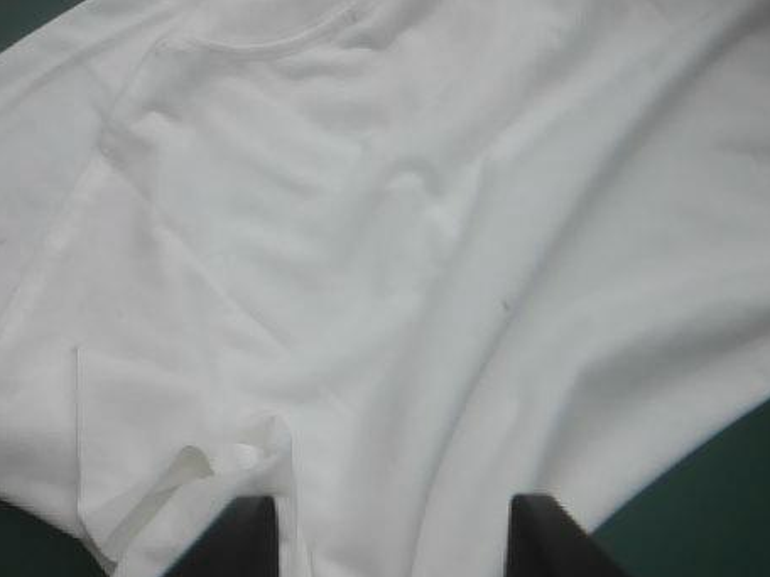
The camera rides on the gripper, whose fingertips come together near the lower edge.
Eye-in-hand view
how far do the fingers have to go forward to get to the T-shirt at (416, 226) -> 272 millimeters in the pointing direction.
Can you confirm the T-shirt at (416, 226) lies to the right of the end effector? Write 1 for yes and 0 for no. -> 1
